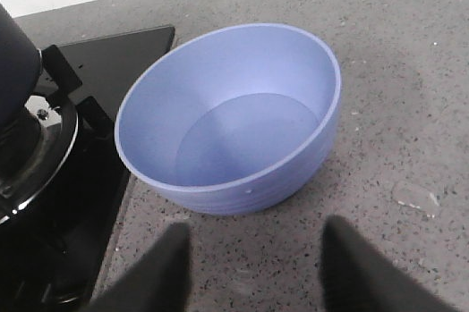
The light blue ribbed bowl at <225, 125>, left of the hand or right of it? left
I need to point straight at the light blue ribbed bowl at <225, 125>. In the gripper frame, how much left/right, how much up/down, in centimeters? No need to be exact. 2 centimeters left; 5 centimeters down
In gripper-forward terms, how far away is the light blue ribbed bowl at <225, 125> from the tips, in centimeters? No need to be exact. approximately 23 centimeters
